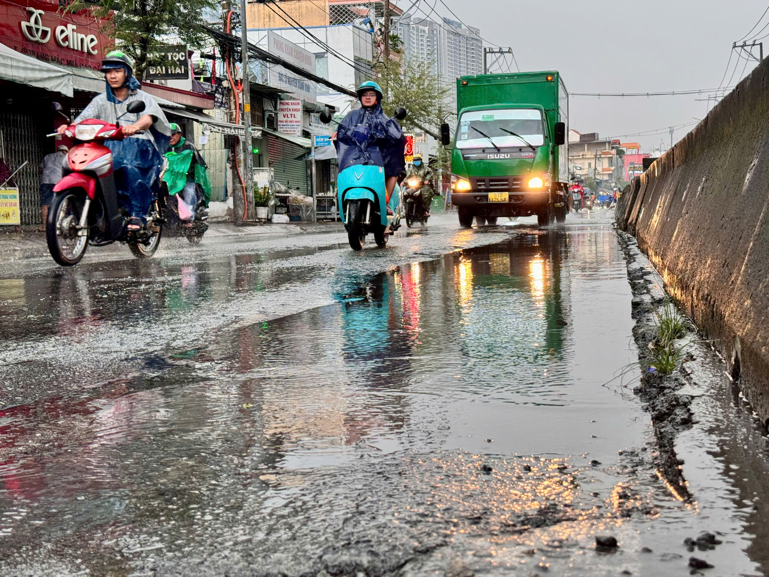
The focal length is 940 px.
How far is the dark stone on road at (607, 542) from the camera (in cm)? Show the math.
Edges: (595, 541), (617, 541)
True size ≈ 4.3 cm
Apparent size = 617 − 595 = 22 px
Depth = focal length × true size / apparent size = 940 × 4.3 / 22 = 183.7 cm
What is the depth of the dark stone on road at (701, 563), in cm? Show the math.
Edges: (689, 558), (713, 567)
True size ≈ 4.8 cm
Apparent size = √((713 − 689)² + (567 − 558)²) = 26 px
Depth = focal length × true size / apparent size = 940 × 4.8 / 26 = 173.5 cm
